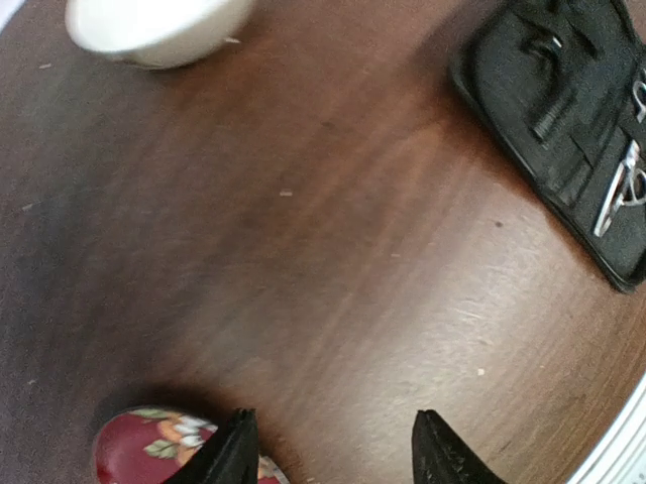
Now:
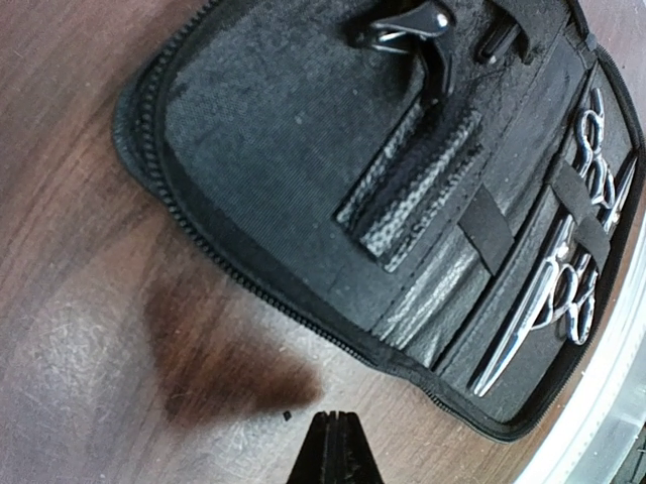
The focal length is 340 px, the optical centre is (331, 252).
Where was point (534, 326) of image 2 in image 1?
[624, 201]
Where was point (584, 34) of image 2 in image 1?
[631, 38]
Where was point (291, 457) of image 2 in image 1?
[500, 256]
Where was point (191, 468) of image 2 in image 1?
[448, 252]
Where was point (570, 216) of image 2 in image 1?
[634, 141]
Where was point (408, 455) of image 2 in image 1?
[563, 284]
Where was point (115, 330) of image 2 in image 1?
[425, 164]
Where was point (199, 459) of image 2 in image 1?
[453, 246]
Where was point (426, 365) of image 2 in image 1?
[566, 204]
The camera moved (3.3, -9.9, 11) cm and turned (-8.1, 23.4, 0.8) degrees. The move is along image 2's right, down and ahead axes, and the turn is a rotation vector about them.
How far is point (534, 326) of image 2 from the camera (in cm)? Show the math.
Match in image 1: (624, 201)
Lens distortion: too large to triangulate
Depth ≈ 12.7 cm
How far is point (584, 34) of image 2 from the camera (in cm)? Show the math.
Match in image 1: (631, 38)
Lens distortion: too large to triangulate
Depth ≈ 12.6 cm
